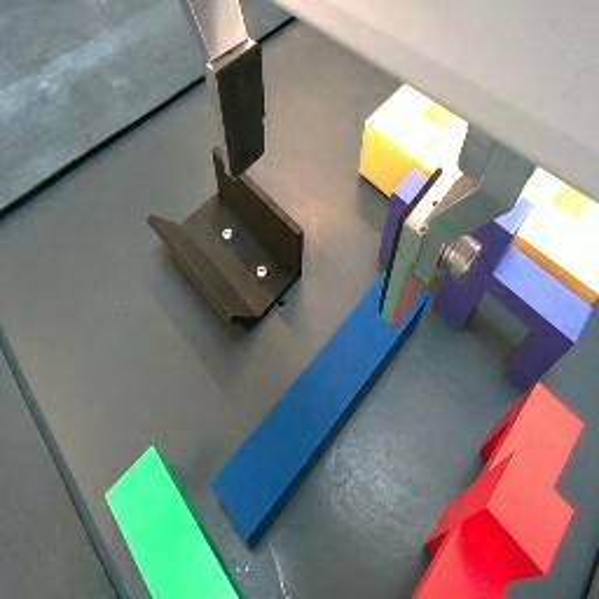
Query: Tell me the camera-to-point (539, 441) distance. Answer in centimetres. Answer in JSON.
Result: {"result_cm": 22.0}
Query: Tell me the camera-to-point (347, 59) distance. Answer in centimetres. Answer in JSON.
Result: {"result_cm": 51.4}
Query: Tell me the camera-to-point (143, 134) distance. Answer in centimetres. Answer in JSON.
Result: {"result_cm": 44.6}
